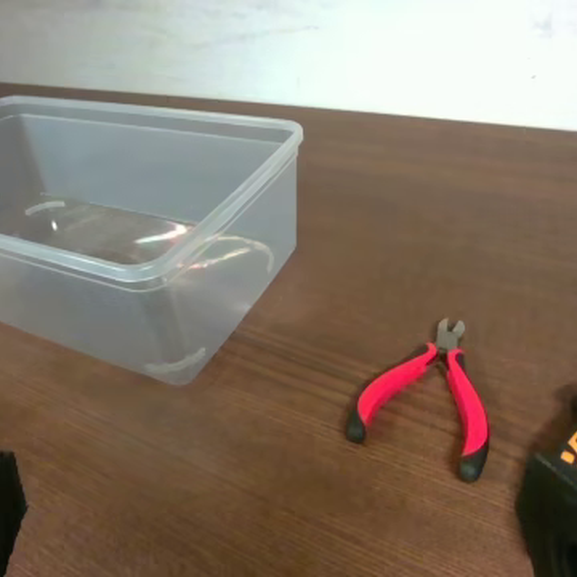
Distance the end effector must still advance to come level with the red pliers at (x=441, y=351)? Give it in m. I'd say 0.195 m.
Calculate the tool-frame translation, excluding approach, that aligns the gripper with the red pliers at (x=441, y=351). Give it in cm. You'd move 10.4 cm right and 9.3 cm down.
